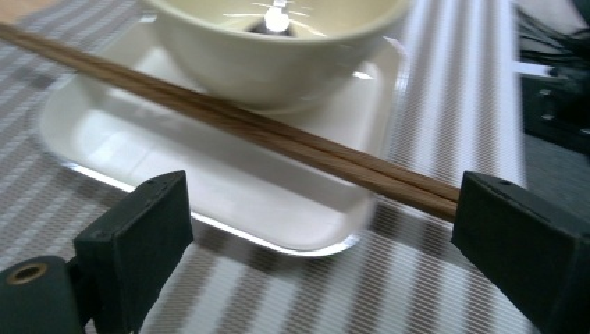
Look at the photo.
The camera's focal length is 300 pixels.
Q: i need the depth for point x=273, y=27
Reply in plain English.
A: The distance between the camera and point x=273, y=27 comes out to 14.9 cm.
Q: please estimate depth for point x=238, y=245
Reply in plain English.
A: The picture puts point x=238, y=245 at a depth of 12.7 cm.
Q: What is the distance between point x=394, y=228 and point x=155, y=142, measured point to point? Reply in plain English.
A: The estimated distance from point x=155, y=142 to point x=394, y=228 is 12.0 cm.
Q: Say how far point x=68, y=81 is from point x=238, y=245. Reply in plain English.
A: The Euclidean distance from point x=68, y=81 to point x=238, y=245 measures 11.0 cm.
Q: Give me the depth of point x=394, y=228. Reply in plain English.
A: The scene depth at point x=394, y=228 is 13.8 cm.
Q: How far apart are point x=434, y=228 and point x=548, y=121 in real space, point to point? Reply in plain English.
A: In the real scene, point x=434, y=228 and point x=548, y=121 are separated by 127.5 cm, point to point.
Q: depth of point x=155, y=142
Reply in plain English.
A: The camera is separated from point x=155, y=142 by 14.6 cm.
